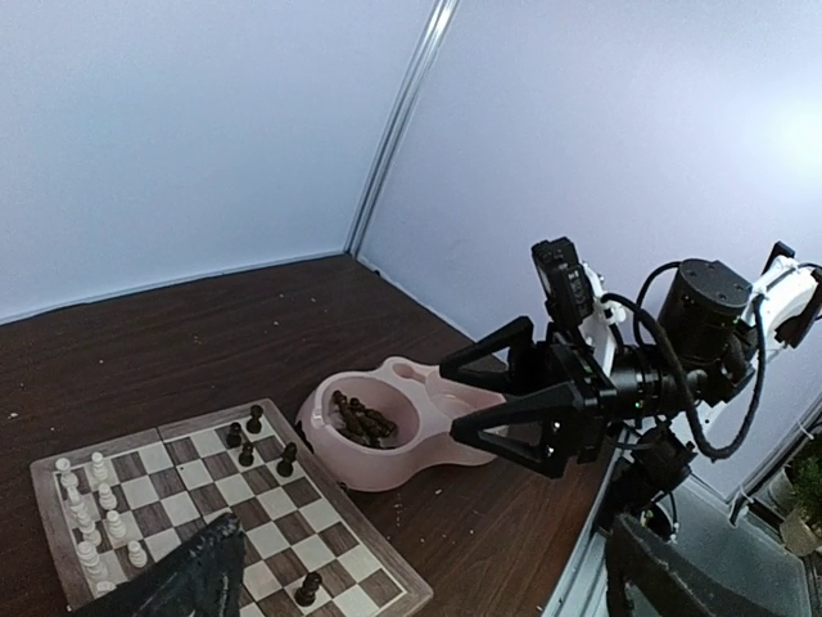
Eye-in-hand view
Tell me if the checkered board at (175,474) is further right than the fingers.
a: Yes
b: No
b
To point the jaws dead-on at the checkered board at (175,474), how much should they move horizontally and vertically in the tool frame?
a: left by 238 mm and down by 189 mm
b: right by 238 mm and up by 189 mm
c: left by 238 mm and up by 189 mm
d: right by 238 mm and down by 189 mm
a
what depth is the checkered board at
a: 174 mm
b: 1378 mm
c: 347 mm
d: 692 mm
c
